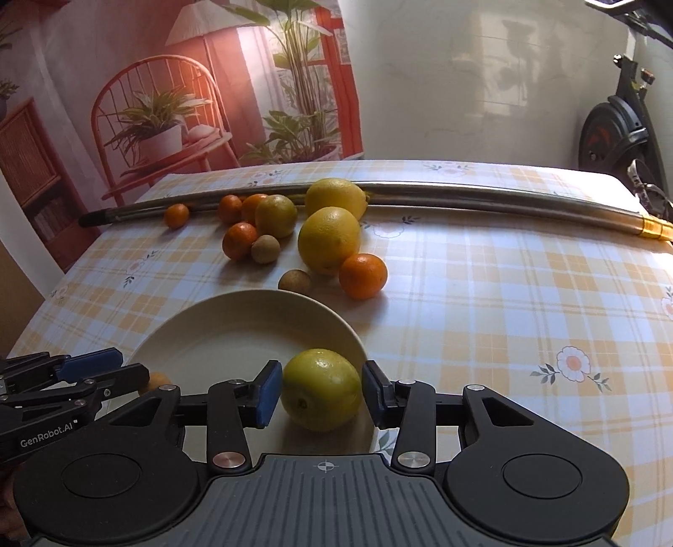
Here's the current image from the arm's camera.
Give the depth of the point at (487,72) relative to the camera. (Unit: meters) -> 0.923 m
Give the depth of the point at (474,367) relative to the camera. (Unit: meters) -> 0.194 m
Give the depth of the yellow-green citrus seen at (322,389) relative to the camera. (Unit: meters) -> 0.132 m
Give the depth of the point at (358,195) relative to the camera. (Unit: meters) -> 0.301 m
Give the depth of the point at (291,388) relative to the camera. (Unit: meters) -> 0.137 m
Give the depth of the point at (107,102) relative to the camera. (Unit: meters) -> 0.624 m
